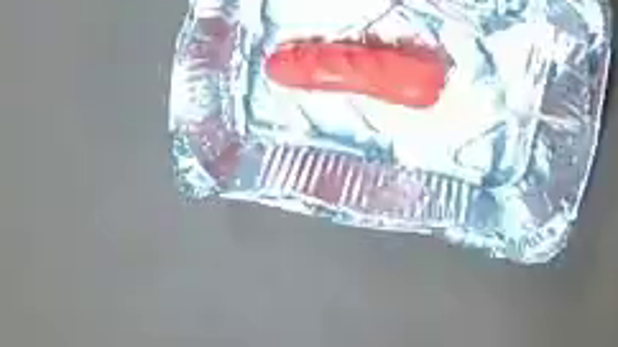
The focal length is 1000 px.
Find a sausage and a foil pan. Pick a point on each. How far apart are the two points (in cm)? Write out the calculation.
Sausage: pixel (358, 72), depth ≈ 52.8 cm
Foil pan: pixel (215, 121), depth ≈ 52.7 cm
Gap across the image ≈ 8.0 cm
Depth gap = 52.8 − 52.7 = 0.1 cm
Total distance = √(gap across the image² + depth gap²) = √(8.0² + 0.1²) = 8.0 cm
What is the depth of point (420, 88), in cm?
53.0
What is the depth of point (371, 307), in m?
0.59
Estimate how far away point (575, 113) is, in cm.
52.0
